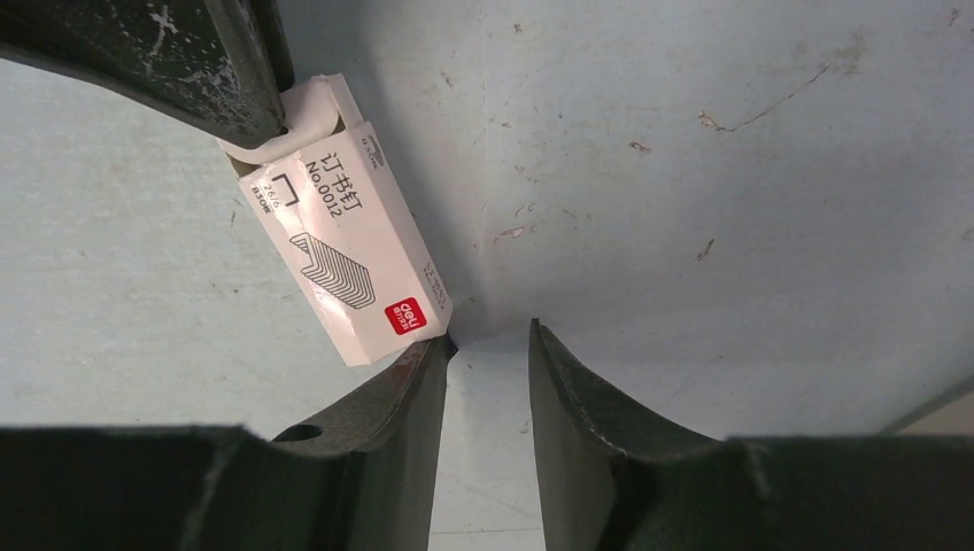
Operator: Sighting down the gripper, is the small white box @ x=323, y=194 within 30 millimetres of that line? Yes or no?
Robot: No
